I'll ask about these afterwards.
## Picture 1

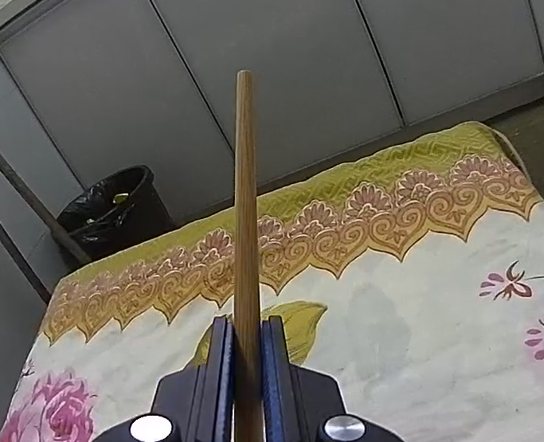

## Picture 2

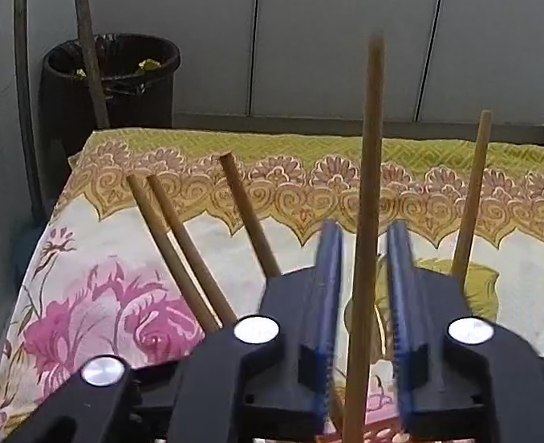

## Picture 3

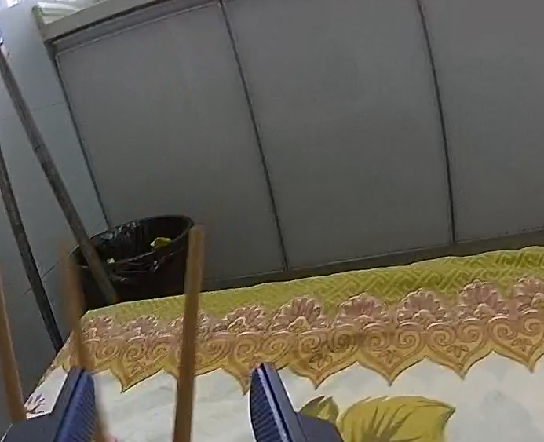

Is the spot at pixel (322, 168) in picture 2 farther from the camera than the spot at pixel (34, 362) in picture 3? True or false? false
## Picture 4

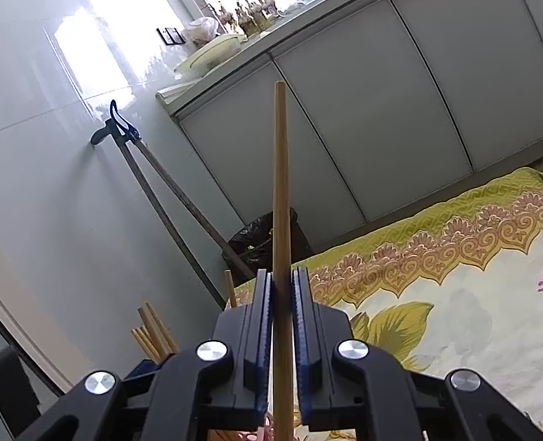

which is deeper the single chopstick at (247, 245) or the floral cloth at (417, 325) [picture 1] the floral cloth
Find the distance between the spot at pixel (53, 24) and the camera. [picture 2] ~83 cm
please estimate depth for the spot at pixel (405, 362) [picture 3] ~38 cm
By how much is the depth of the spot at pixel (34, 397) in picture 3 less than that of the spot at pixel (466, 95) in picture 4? 51 cm
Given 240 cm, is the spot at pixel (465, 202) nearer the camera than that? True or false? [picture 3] true
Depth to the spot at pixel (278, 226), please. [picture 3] ~108 cm
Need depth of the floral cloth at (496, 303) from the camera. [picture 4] ~34 cm
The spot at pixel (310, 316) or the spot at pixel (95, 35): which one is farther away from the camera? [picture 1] the spot at pixel (95, 35)
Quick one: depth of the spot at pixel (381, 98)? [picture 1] ~108 cm
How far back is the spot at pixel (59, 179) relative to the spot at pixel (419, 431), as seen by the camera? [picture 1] ~82 cm
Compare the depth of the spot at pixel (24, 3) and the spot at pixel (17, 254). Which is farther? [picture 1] the spot at pixel (24, 3)
